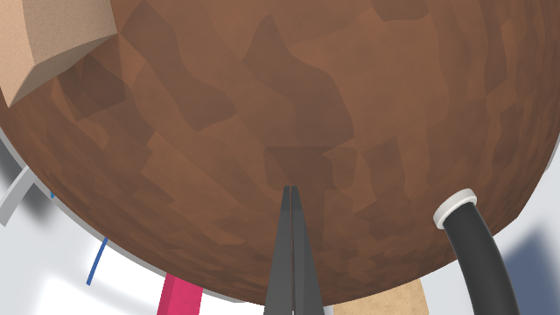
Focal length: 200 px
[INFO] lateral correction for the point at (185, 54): 7.7 cm to the left.
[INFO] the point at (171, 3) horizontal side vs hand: Left.
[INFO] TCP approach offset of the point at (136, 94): 7.4 cm.
